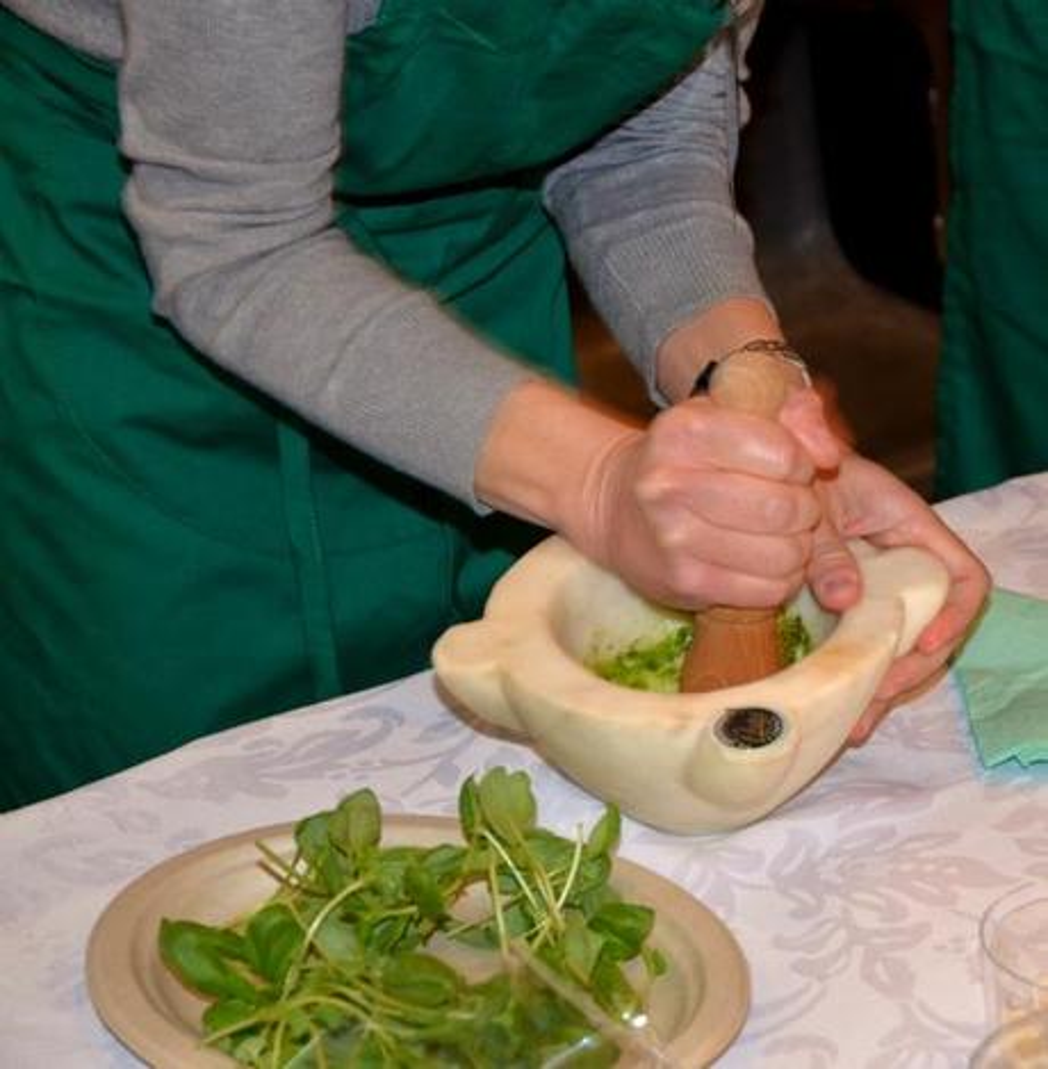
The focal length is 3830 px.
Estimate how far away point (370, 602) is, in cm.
204.4
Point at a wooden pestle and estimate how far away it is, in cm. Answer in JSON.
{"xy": [723, 625], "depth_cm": 166.8}
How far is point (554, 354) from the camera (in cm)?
210.3
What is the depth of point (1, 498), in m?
2.036
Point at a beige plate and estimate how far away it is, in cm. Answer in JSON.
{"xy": [242, 885], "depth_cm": 159.8}
